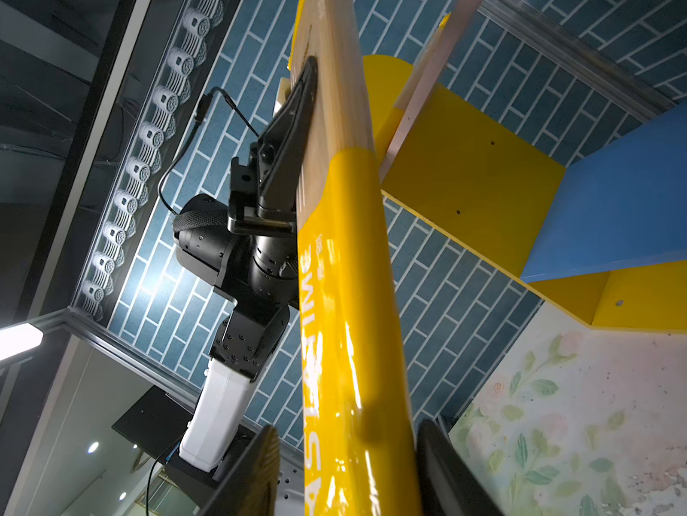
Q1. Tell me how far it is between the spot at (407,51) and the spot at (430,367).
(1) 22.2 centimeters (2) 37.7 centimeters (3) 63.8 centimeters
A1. (3) 63.8 centimeters

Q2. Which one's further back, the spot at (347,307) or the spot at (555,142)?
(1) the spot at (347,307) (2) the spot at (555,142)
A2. (2) the spot at (555,142)

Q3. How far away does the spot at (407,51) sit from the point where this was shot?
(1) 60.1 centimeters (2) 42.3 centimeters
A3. (1) 60.1 centimeters

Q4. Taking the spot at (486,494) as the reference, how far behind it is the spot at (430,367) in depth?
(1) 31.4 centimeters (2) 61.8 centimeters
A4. (2) 61.8 centimeters

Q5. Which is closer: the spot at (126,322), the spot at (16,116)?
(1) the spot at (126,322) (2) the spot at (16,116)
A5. (1) the spot at (126,322)

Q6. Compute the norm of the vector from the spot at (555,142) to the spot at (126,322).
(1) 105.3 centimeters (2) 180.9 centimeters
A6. (1) 105.3 centimeters

